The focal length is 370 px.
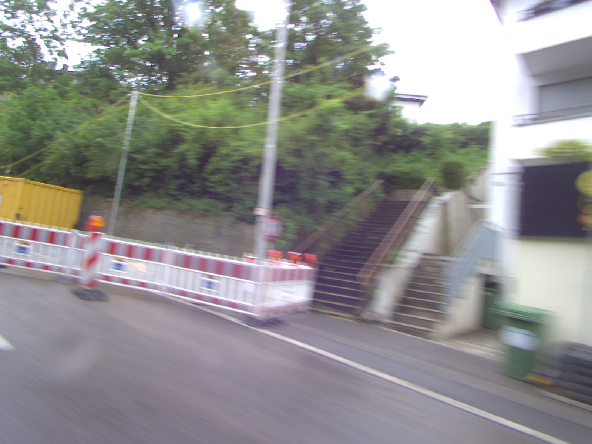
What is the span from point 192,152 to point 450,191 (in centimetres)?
1075

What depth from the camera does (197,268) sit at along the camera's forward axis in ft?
23.5

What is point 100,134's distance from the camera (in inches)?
556

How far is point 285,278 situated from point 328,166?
4970 mm

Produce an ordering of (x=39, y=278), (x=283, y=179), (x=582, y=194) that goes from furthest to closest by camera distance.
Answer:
(x=39, y=278), (x=283, y=179), (x=582, y=194)

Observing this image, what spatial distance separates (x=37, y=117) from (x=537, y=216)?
19496mm

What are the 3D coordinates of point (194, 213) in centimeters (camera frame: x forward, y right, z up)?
(1188, -334, 26)

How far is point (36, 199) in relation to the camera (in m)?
12.8

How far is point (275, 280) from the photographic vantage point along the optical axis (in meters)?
6.87

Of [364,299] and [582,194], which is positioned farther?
[364,299]

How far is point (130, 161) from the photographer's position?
13.5m

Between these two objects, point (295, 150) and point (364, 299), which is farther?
point (295, 150)

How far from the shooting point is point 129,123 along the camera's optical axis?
1331 cm

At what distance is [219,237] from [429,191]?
1093 centimetres

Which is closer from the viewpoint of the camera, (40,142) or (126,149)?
(126,149)

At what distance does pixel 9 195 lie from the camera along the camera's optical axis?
41.3 ft

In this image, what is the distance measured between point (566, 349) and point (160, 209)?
11.6 metres

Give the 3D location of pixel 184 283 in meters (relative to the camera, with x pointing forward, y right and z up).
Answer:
(9.10, -2.81, -1.51)

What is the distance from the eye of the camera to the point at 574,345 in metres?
5.37

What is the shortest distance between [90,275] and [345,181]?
8909 mm

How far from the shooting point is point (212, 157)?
11.9 meters

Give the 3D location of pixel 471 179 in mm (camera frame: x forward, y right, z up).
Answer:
(17069, 8051, 1870)

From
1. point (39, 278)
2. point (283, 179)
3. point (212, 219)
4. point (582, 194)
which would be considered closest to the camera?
point (582, 194)
